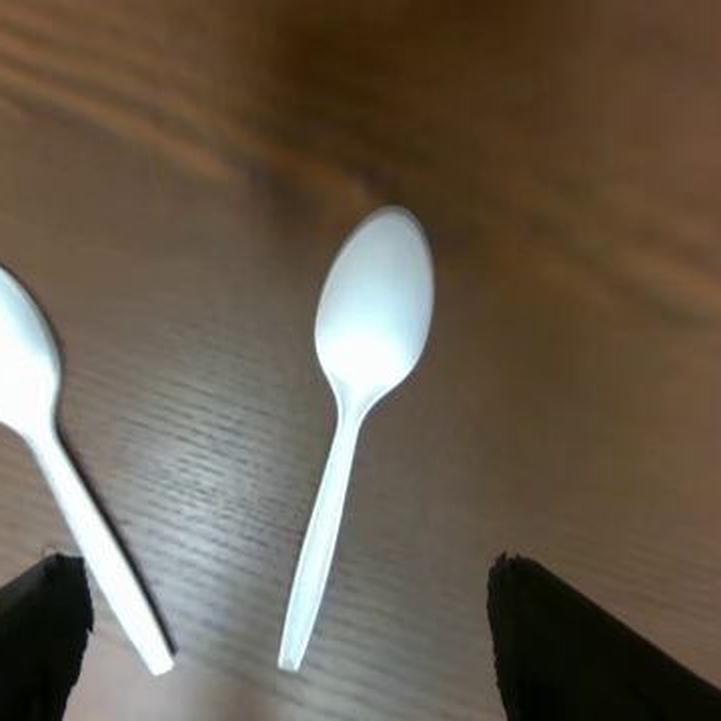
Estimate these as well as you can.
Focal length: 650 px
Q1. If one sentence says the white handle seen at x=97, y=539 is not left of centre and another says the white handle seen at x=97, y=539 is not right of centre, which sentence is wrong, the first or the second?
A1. the first

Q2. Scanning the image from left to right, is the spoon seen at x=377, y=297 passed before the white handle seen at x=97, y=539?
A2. no

